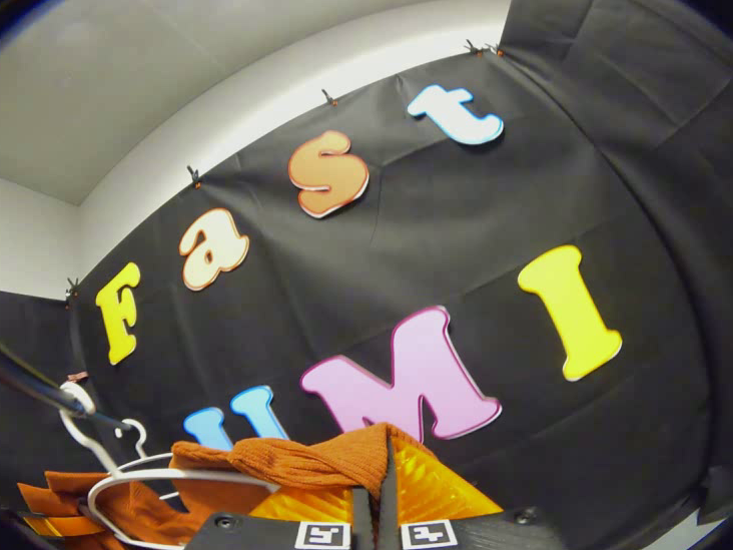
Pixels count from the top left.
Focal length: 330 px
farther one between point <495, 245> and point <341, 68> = Point <341, 68>.
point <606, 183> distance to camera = 625 millimeters.
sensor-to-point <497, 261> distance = 627 millimeters.
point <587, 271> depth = 577 millimeters.
